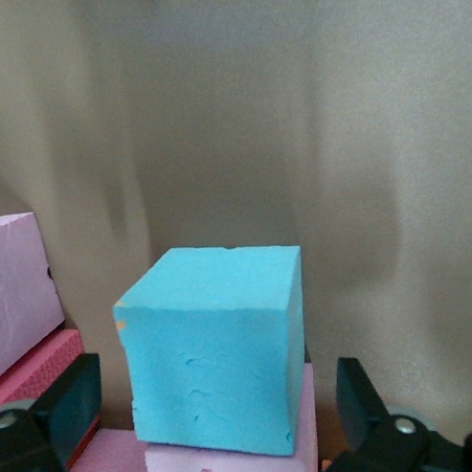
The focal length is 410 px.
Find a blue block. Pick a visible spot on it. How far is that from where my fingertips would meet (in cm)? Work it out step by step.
Where the fingertips would meet: pixel (219, 378), depth ≈ 16.4 cm
Blue block: pixel (216, 353), depth ≈ 13.6 cm
Forward = object depth - fingertip depth = 13.6 - 16.4 = -2.8 cm
Right of the fingertips ≈ 0.1 cm
Down from the fingertips ≈ -1.9 cm
Total distance = sqrt(forward^2 + right^2 + down^2) = sqrt((-2.8)^2 + 0.1^2 + (-1.9)^2) = 3.4 cm
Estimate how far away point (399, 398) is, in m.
0.19
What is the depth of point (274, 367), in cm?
13.4
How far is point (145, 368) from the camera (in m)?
0.14
